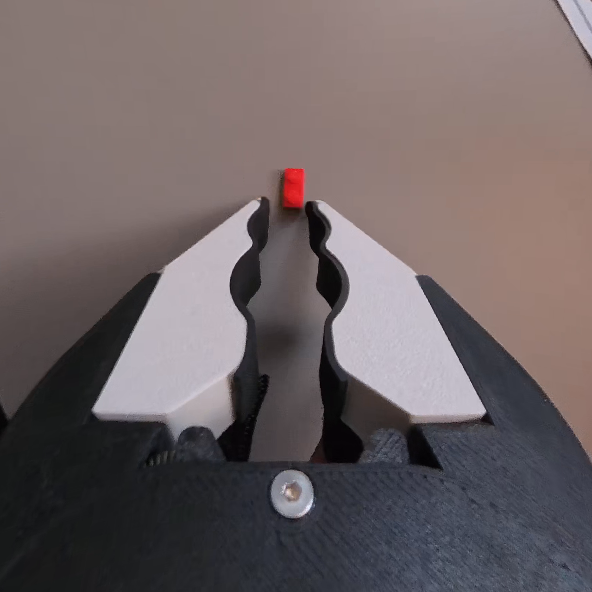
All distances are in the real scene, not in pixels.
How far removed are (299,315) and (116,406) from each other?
0.321 feet

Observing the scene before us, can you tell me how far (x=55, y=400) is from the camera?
0.068m

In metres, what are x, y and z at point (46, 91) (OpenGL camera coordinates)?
(-0.108, 0.089, -0.147)

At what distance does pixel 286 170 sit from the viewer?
0.487 ft

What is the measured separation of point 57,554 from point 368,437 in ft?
0.167

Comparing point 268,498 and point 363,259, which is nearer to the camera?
point 268,498

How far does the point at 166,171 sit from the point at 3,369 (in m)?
0.108

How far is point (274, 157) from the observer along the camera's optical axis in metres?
0.151

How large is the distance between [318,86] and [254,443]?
15.2 cm

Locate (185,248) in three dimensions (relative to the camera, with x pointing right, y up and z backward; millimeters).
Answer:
(-47, 21, -156)

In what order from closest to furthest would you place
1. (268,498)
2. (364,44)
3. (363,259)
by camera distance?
(268,498), (363,259), (364,44)

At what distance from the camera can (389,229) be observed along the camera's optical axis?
15.4 centimetres

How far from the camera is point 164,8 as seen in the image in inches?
5.59

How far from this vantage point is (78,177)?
0.500 feet

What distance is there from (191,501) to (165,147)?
139 mm

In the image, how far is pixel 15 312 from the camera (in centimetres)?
16.0

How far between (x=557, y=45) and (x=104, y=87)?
0.193 m

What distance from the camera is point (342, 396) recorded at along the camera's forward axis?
0.249 ft

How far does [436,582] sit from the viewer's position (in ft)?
0.162

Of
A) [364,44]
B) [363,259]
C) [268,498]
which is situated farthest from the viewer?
[364,44]

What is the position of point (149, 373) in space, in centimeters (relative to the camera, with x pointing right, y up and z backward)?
(-2.8, -1.4, -7.3)
